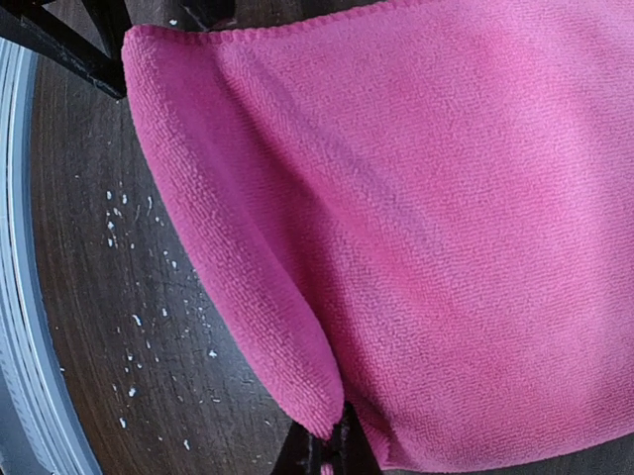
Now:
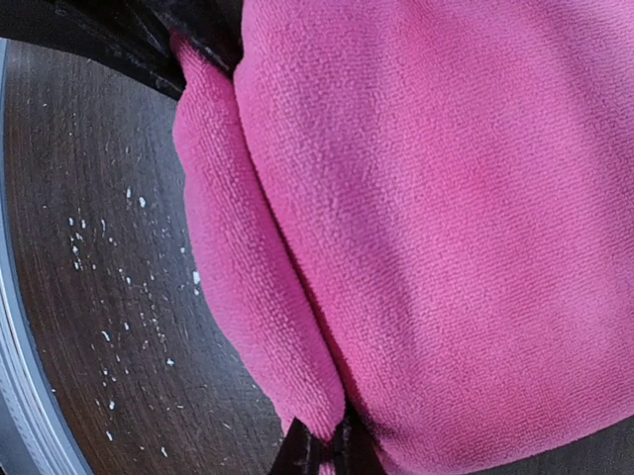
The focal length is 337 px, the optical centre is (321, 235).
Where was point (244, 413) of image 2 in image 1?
hidden
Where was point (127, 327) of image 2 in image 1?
[165, 313]
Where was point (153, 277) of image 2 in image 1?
hidden
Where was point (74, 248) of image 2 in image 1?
[110, 224]
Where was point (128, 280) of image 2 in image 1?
[173, 264]
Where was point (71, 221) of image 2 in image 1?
[109, 194]
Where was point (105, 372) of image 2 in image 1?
[130, 358]
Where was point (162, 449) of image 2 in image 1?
[185, 442]
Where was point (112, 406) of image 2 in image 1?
[132, 393]
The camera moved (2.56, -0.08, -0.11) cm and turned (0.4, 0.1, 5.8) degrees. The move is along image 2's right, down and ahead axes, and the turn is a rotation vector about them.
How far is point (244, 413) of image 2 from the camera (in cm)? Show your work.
In image 1: hidden, so can't triangulate
Depth by eye: about 11.9 cm
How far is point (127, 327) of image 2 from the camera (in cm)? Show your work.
In image 1: (165, 313)
Lens distortion: too large to triangulate
Depth by eye: about 13.4 cm
